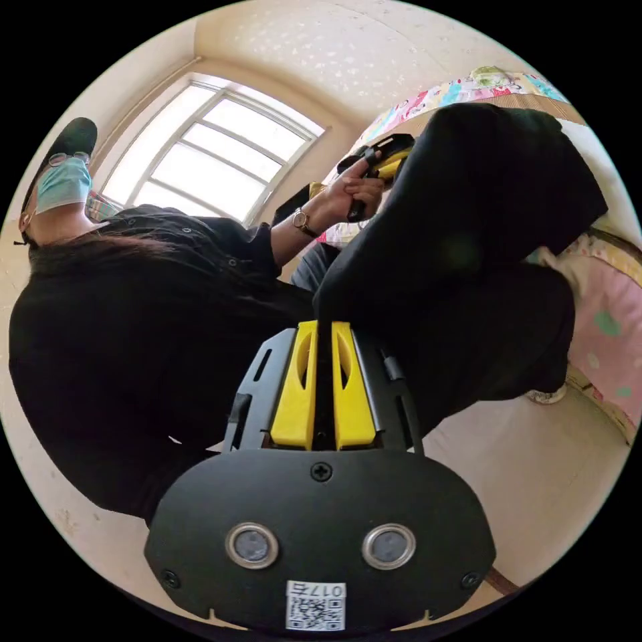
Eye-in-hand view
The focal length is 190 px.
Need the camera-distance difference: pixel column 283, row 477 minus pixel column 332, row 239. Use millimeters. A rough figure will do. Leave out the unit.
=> -586
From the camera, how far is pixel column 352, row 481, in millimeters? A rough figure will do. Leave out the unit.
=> 43
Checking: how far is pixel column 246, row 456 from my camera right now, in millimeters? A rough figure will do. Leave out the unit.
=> 49
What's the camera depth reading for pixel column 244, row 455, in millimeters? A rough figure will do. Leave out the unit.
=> 49
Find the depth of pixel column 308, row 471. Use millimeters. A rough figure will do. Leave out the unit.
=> 46
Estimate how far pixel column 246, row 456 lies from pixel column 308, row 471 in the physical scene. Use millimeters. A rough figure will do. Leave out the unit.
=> 20
